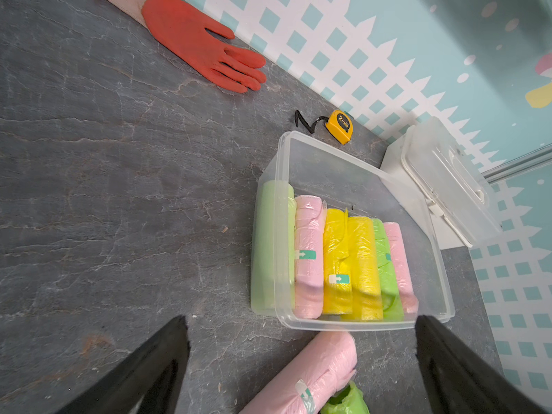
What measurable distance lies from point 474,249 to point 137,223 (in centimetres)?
91.1

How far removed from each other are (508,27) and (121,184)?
2.161 feet

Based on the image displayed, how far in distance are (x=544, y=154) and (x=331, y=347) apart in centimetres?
82.4

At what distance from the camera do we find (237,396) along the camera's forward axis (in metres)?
0.235

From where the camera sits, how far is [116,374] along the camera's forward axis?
7.2 centimetres

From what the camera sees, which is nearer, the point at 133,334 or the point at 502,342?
the point at 133,334

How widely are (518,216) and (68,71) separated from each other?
1013 millimetres

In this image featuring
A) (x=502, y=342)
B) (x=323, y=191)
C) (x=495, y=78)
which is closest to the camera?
(x=323, y=191)

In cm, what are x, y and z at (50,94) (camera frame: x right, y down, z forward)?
(-21.6, -10.2, 24.5)

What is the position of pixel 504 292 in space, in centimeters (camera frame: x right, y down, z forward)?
(65.0, 22.9, 59.9)

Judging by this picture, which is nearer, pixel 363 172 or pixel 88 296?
pixel 88 296

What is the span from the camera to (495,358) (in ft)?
1.669

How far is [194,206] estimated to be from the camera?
27.6 centimetres

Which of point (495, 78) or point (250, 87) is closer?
point (250, 87)

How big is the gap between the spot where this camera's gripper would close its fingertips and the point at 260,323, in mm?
190

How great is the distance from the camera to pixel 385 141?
58.3 centimetres

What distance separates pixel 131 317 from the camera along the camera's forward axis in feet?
0.712

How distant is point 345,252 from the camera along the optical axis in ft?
0.990

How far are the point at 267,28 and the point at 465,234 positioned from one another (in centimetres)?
56.8

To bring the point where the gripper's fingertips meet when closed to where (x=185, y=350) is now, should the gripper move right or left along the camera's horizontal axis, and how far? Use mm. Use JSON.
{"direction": "left", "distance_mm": 48}

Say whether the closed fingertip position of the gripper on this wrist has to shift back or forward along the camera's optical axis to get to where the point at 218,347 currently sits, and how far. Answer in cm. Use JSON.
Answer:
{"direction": "forward", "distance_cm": 14.5}

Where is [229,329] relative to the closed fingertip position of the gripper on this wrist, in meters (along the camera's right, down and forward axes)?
(-0.057, 0.071, 0.155)

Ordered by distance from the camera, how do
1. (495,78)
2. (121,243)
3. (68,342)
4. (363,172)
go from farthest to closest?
(495,78), (363,172), (121,243), (68,342)

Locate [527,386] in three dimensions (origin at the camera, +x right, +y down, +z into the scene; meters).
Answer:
(0.611, 0.410, 0.511)

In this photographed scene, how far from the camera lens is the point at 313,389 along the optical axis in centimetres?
22.5

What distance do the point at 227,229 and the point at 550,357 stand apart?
2.615 feet

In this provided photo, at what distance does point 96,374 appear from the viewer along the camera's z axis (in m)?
0.196
